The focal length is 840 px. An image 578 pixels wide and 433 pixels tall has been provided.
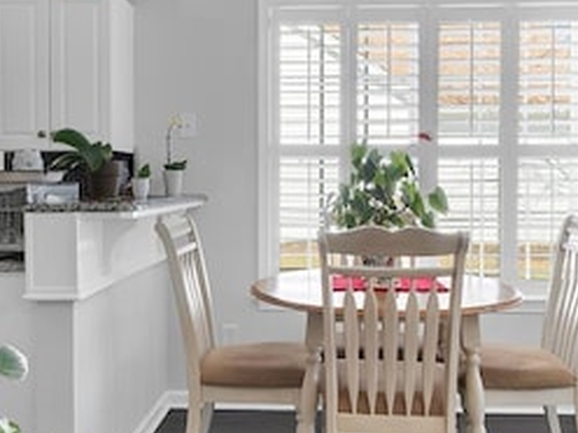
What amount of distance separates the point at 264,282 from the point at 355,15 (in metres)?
1.63

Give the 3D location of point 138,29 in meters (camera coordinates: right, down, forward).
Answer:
(-0.78, -0.98, 4.31)

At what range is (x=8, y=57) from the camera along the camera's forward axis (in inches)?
159

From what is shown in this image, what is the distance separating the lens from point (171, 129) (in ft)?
14.2

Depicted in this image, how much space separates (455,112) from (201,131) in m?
1.31

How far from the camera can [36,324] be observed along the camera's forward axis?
283 centimetres

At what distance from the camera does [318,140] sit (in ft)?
14.2

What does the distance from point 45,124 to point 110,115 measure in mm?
328

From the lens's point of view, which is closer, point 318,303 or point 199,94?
point 318,303

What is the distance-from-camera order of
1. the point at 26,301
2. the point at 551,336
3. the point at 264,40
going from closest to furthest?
1. the point at 26,301
2. the point at 551,336
3. the point at 264,40

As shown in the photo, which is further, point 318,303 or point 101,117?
point 101,117

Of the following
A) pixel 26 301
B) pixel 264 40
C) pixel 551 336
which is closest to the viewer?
pixel 26 301

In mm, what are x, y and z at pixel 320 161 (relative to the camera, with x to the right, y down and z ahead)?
(162, -289, 4334)

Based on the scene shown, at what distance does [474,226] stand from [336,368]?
5.83 ft

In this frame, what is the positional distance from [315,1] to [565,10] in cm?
125

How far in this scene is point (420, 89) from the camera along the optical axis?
14.0 feet

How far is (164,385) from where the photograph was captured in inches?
173

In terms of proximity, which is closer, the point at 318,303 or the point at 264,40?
the point at 318,303

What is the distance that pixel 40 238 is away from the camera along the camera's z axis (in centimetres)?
279

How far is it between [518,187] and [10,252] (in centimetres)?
253

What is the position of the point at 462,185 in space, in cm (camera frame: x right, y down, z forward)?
(89, -17, 429)

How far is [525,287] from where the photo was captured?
4290 millimetres

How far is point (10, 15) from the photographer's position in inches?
158
